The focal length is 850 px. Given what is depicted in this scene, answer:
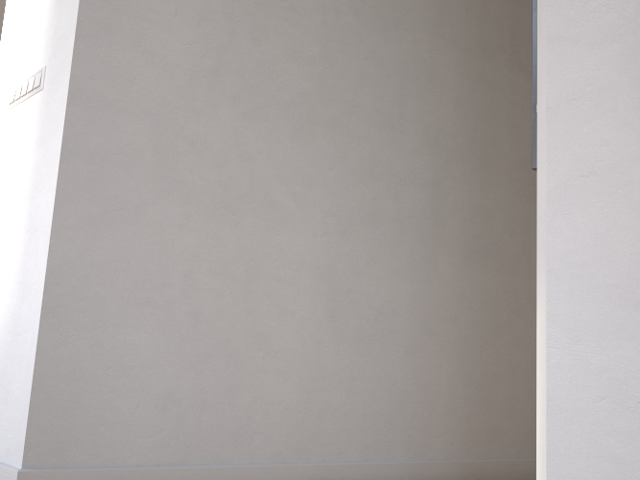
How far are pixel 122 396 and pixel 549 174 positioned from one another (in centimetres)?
142

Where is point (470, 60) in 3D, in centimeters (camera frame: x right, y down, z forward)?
(66, -78, 367)

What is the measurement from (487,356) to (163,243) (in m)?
1.56

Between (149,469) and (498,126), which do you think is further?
(498,126)

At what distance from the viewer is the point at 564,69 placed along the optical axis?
1876 millimetres

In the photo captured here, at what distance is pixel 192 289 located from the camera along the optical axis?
2711mm

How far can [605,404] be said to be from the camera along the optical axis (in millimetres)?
1756

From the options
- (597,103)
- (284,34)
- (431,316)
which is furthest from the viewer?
(431,316)

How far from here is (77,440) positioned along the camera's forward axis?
2.44m

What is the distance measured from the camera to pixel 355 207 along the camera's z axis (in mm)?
3175

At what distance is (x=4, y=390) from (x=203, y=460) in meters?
0.64

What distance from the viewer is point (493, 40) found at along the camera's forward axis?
3.78m

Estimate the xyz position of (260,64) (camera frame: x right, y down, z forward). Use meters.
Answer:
(-0.21, -0.61, 2.95)

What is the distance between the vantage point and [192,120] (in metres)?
2.76

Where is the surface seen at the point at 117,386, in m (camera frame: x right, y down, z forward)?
(-0.60, 0.43, 2.53)

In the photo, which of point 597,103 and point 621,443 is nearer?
point 621,443

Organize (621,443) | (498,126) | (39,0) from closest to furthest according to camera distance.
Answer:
(621,443), (39,0), (498,126)

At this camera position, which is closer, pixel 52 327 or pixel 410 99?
pixel 52 327

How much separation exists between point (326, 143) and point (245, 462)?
45.3 inches

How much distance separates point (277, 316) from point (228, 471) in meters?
0.53

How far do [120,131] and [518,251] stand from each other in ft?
6.29

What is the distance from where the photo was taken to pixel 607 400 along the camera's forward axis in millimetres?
1757

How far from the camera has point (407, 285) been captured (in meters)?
3.31
